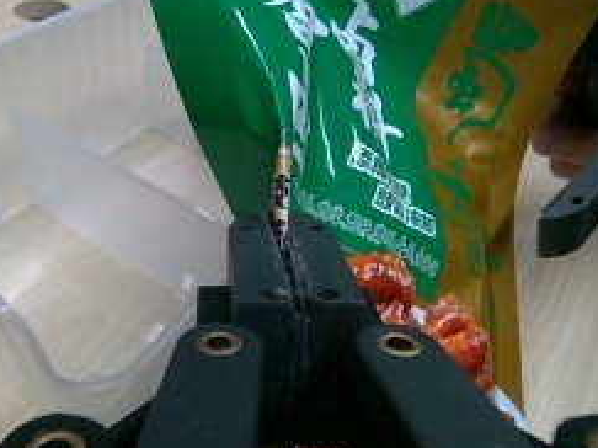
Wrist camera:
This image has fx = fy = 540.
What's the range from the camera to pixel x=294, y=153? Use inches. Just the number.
4.8

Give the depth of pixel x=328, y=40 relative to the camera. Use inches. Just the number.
5.7

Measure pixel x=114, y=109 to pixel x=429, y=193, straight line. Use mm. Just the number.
222

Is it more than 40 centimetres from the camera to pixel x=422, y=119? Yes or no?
No.

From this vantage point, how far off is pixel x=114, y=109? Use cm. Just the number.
31.9

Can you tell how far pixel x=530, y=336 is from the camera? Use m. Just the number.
0.290

